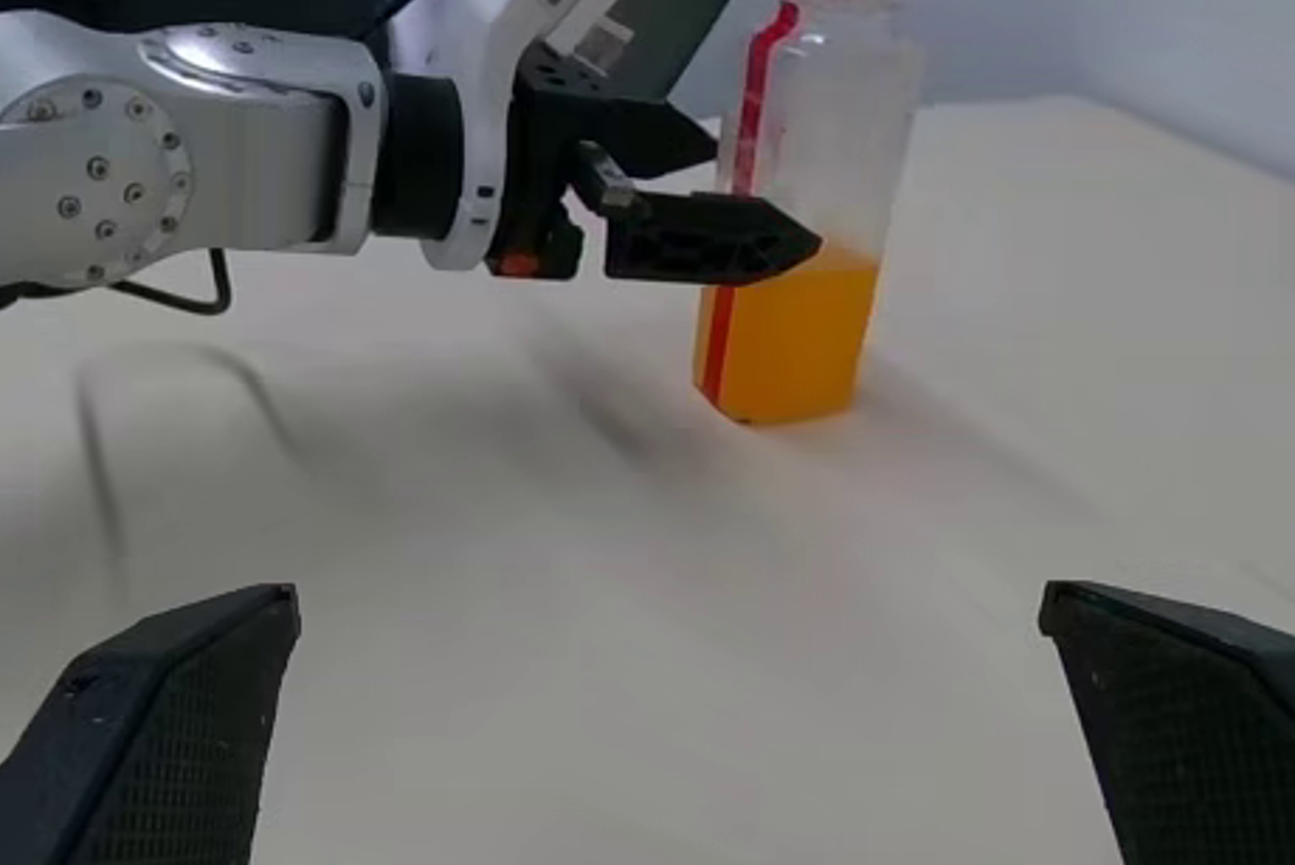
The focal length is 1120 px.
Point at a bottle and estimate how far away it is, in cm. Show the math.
Pixel: (820, 125)
Edges: (719, 160), (893, 198)
Size in the image = sqrt((893 - 719)**2 + (198 - 160)**2) = 178 px
Real size ~ 6.3 cm
Depth = focal length * real size / size in the image = 1120 * 6.3 / 178 = 39.6 cm
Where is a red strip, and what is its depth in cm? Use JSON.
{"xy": [784, 21], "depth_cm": 35.9}
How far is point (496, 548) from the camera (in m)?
0.345
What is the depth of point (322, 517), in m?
0.352
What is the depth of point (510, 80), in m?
0.330
